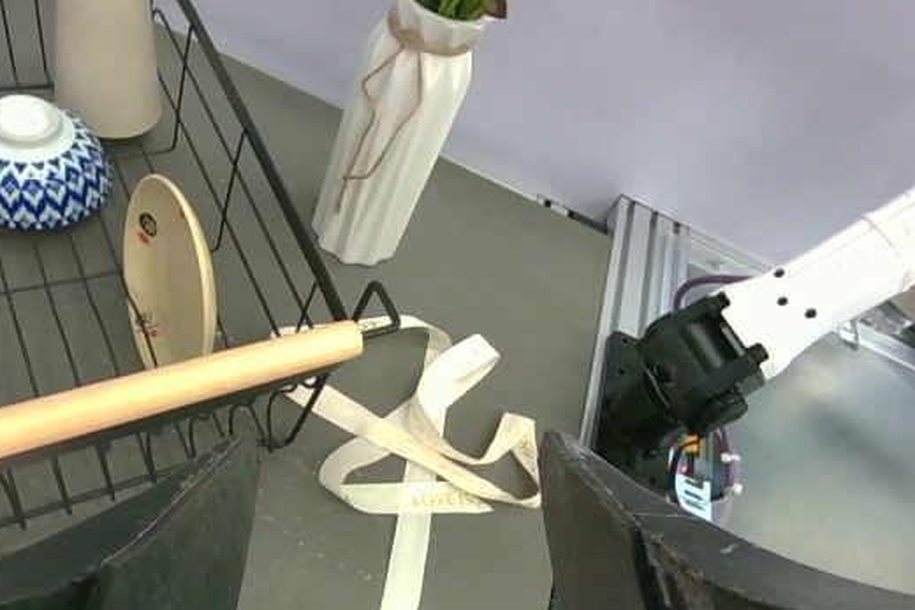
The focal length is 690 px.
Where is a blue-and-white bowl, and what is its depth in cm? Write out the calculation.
Location: (27, 164)
Opposite edges: (30, 97), (30, 229)
Apparent size = 229 - 97 = 132 px
Real size ≈ 9.7 cm
Distance from the camera = focal length × real size / apparent size = 690 × 9.7 / 132 = 50.7 cm
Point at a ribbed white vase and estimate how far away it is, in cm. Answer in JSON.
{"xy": [414, 76], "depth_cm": 46.6}
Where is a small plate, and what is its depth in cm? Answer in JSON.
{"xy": [168, 264], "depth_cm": 48.3}
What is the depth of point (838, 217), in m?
0.754
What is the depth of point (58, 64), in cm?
54.7
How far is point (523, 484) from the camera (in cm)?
55.0
